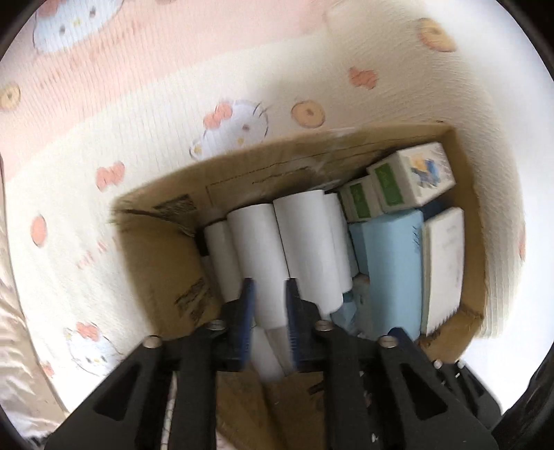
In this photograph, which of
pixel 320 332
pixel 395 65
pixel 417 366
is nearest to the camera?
pixel 417 366

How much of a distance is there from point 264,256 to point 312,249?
39mm

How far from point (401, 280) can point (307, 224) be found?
0.10 meters

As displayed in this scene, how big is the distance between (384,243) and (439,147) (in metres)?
0.12

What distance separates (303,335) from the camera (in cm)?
7.8

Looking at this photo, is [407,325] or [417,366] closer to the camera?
[417,366]

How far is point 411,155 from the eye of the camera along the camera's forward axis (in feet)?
0.45

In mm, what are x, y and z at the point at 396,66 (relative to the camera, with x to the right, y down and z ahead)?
(195, -263, 221)

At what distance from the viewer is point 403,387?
0.04m

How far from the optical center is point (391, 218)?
155 mm

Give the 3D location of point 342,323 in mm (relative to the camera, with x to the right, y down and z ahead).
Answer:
(74, 99, 206)

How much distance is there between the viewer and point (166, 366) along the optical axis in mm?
63

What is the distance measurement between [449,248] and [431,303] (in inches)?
2.12

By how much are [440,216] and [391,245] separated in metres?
0.06

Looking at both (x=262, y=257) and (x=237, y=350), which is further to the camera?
(x=262, y=257)

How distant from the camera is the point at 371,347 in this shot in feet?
0.22

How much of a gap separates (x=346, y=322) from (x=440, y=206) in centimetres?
15.6

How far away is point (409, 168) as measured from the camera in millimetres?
134

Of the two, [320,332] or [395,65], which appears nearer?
[320,332]

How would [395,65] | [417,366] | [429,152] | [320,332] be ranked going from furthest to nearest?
1. [395,65]
2. [429,152]
3. [320,332]
4. [417,366]

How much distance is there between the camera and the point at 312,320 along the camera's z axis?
3.41 inches

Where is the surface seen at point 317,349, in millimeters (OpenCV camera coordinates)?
(17, 45, 71)

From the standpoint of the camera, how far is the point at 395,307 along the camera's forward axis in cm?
15.3
